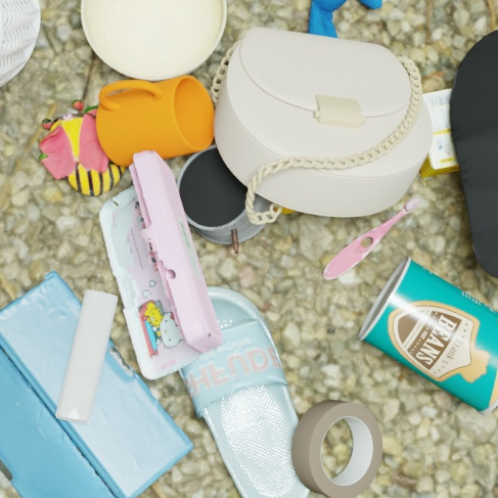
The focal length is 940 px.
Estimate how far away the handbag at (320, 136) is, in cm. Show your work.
Opposite edges: (213, 129), (432, 129)
Actual span across the view ≈ 22.0 cm
Span in pixels = 432 - 213 = 219 px
Distance = focal length · actual span / span in pixels = 940 · 22.0 / 219 = 94.4 cm
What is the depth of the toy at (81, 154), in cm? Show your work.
Opposite edges: (72, 103), (111, 189)
Actual span across the view ≈ 9.9 cm
Span in pixels = √((111 - 72)² + (189 - 103)²) = 94 px
Distance = focal length · actual span / span in pixels = 940 · 9.9 / 94 = 99.0 cm
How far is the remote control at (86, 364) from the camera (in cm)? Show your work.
Opposite edges: (103, 291), (71, 422)
Actual span across the view ≈ 13.3 cm
Span in pixels = √((103 - 71)² + (422 - 291)²) = 135 px
Distance = focal length · actual span / span in pixels = 940 · 13.3 / 135 = 92.6 cm
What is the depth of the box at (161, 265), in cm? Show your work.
Opposite edges: (136, 152), (197, 357)
Actual span across the view ≈ 21.0 cm
Span in pixels = √((197 - 136)² + (357 - 152)²) = 214 px
Distance = focal length · actual span / span in pixels = 940 · 21.0 / 214 = 92.2 cm
